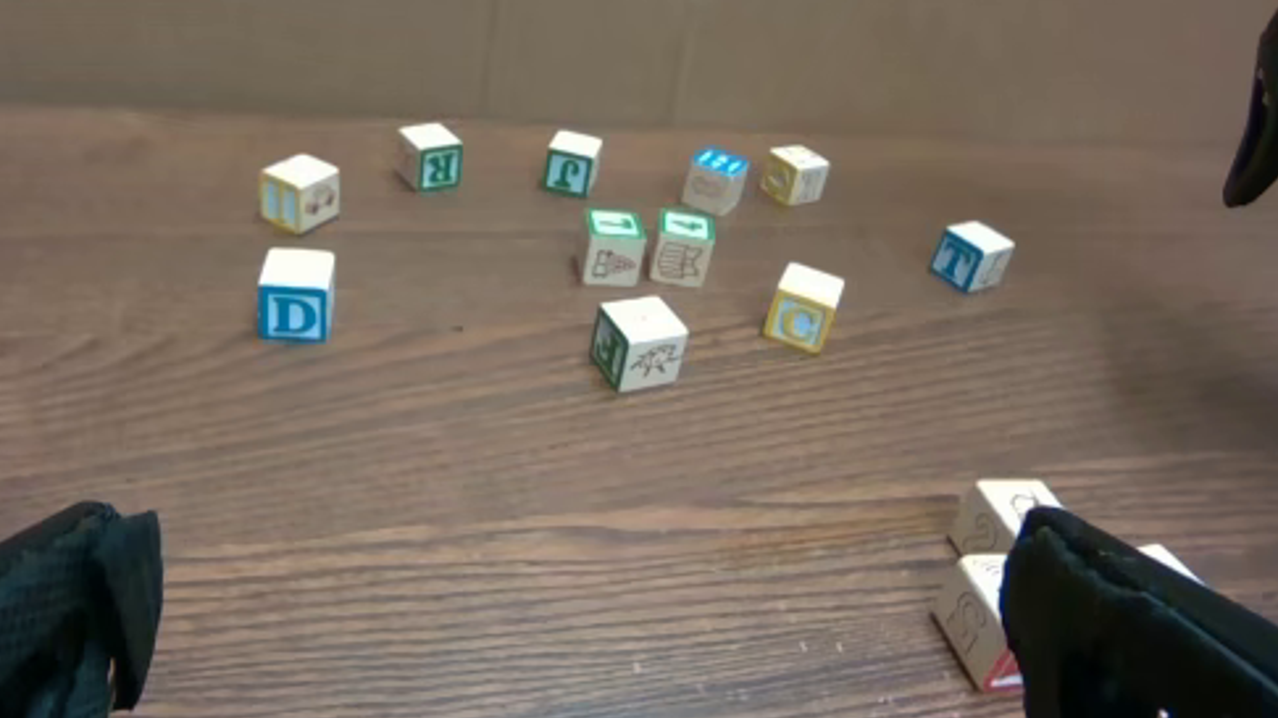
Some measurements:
**Is the cube @ column 298, row 182 more than 7 centimeters wide, edge to edge? Return a boolean.**
False

**Before the grasp: does the block @ column 637, row 353 fit within a 2.2 centimeters grip aperture? Return a boolean.**
False

**How much distance lies between the block @ column 637, row 353 and the cube @ column 298, row 182, point to point in cm?**
Approx. 20.1 centimeters.

**Can you tell me which is farther away, the block @ column 637, row 353 or the cube @ column 298, row 182?**
The cube.

